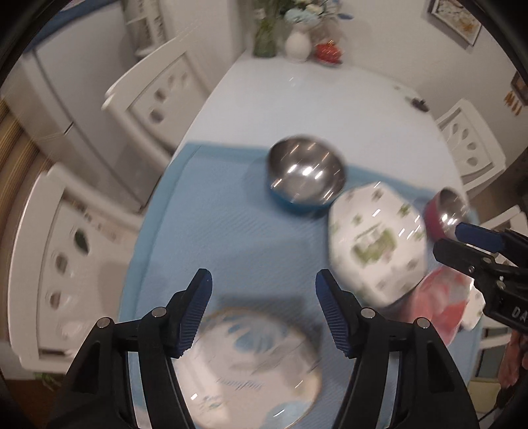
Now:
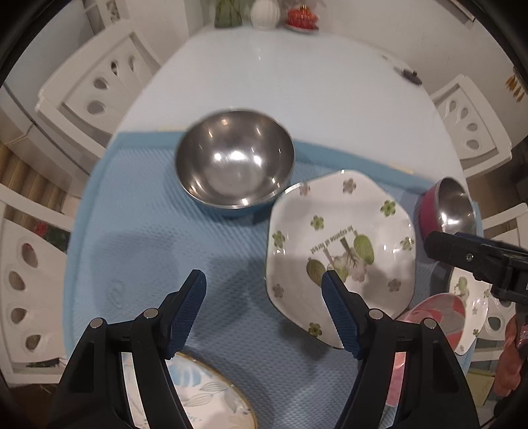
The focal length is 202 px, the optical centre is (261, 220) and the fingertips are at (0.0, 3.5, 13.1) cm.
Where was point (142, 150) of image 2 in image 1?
[215, 160]
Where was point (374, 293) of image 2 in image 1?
[397, 271]
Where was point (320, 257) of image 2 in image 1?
[360, 243]
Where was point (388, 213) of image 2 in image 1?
[405, 212]
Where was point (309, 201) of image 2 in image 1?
[352, 204]
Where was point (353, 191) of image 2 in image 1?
[381, 198]
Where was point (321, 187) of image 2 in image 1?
[360, 195]
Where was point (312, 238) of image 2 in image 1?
[355, 229]
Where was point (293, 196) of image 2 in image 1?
[342, 200]
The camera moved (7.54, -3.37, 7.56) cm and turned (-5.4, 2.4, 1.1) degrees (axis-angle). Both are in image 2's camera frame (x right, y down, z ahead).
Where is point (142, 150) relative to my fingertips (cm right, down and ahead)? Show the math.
Same point in image 1: (215, 160)
Lens distortion: too large to triangulate
Depth ≈ 23.9 cm
Right of the camera ≈ -16.9 cm
Down from the camera ≈ -10.0 cm
From the fingertips = (right, down, depth) − fingertips = (-16.9, -10.0, 23.9) − (0.0, 3.5, 13.1) = (-16.9, -13.5, 10.8) cm
If I closed now, would that point be between the fingertips? no
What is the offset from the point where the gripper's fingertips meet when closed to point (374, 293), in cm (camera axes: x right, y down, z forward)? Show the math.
Same point in image 1: (397, 271)
Lens distortion: large, but it mostly cancels out here
Without the rotation = (397, 271) rotated by (5.4, -2.4, -1.1) degrees = (383, 248)
Parallax in y = 248 − 293 = -45 px
Pixels from centre = 248 − 220 = 28 px
Depth = (focal length × move down − pixels from centre × move ahead) / parallax = (202 × (-3.37) − 28 × 7.56) / (-45) = (-680.74 − 211.68) / (-45) = -892.42 / (-45) = 19.8 cm
Right of the camera ≈ 13.2 cm
Down from the camera ≈ 8.5 cm
From the fingertips = (right, down, depth) − fingertips = (13.2, 8.5, 19.8) − (0.0, 3.5, 13.1) = (13.2, 5.0, 6.7) cm
If I closed now, would that point be between the fingertips? no
